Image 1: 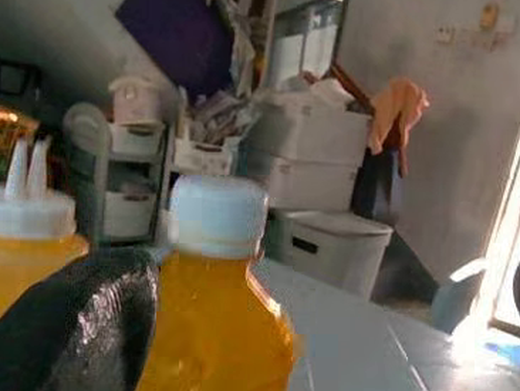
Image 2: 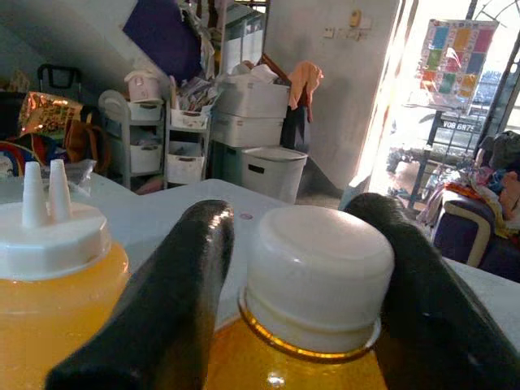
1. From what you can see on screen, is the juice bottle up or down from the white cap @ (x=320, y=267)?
Down
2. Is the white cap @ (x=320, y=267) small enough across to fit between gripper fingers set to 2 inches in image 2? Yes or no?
Yes
